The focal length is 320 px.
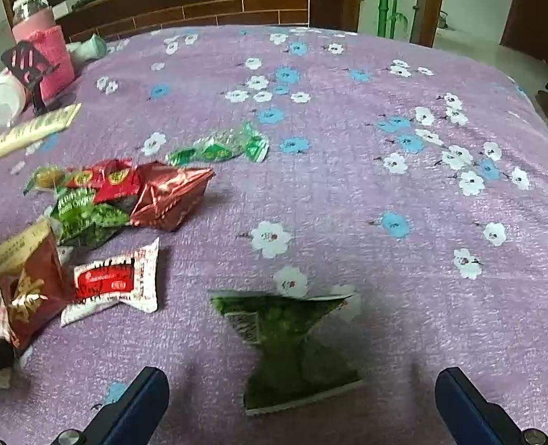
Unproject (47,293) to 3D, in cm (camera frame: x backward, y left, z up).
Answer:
(-13.8, 12.3, -3.2)

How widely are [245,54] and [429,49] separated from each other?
0.854ft

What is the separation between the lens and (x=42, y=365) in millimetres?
135

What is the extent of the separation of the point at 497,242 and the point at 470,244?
0.073 feet

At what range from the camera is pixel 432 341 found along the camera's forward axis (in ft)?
0.43

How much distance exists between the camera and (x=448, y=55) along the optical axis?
1.191ft

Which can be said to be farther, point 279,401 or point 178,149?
point 178,149

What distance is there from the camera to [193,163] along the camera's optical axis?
0.740 ft

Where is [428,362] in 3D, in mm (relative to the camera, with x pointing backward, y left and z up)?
(-126, -72, -64)

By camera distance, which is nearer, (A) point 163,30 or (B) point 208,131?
(B) point 208,131

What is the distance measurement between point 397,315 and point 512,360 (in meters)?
0.07

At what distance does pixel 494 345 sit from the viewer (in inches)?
4.94

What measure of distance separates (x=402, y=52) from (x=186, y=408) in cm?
43.6

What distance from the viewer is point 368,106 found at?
10.37 inches

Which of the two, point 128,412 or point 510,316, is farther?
point 510,316

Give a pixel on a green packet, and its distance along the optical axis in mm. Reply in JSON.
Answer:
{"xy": [290, 341], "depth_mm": 106}

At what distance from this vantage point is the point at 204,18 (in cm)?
87.7

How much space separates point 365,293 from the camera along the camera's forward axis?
15.3 centimetres
